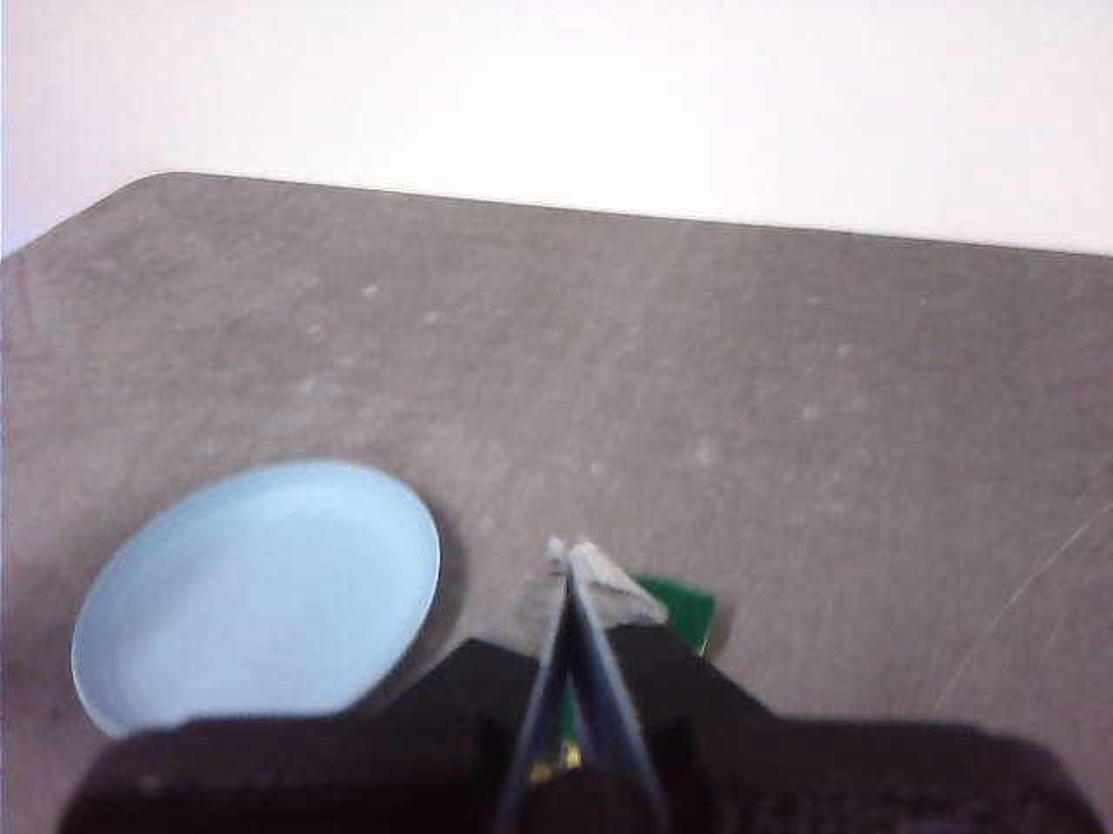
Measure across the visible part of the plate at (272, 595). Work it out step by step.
Real size ≈ 19.7 cm
Edges: (80, 613), (437, 573)
Apparent size = √((437 - 80)² + (613 - 573)²) = 359 px
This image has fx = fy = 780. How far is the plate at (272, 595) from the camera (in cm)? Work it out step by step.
Depth = focal length × real size / apparent size = 780 × 19.7 / 359 = 42.8 cm
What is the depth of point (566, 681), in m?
0.118
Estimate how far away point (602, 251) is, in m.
0.764
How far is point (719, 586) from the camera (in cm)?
45.3
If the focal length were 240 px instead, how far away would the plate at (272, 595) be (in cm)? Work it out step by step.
Depth = focal length × real size / apparent size = 240 × 19.7 / 359 = 13.2 cm
